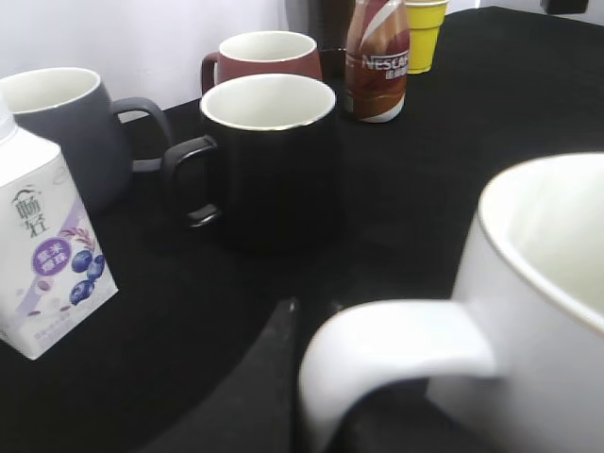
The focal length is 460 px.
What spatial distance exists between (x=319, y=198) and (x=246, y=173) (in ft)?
0.151

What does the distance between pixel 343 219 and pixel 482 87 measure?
0.269 m

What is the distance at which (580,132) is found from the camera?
15.50 inches

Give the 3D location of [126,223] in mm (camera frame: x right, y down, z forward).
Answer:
(-116, 8, 308)

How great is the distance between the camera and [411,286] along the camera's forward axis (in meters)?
0.255

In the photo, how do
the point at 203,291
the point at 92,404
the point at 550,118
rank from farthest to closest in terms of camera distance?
the point at 550,118
the point at 203,291
the point at 92,404

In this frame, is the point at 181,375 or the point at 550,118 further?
the point at 550,118

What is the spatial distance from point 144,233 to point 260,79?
123mm

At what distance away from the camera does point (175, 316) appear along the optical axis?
24.2 cm

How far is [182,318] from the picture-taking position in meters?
0.241

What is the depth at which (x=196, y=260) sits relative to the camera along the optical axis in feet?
0.907

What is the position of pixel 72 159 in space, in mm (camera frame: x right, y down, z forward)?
(-142, -31, 288)

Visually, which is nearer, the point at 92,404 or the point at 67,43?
the point at 92,404

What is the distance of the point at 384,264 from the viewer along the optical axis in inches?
10.61

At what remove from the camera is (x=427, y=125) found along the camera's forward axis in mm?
413

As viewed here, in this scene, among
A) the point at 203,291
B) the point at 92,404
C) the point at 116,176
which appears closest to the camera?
the point at 92,404

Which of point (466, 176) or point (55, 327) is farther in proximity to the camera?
point (466, 176)

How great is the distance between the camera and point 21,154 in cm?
19.7

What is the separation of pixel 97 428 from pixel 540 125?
0.396 metres

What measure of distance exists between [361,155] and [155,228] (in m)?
0.170

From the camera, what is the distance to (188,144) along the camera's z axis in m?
0.247

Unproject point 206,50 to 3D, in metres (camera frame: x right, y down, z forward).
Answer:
(-0.097, -0.162, 0.471)

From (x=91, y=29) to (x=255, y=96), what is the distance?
19.2cm
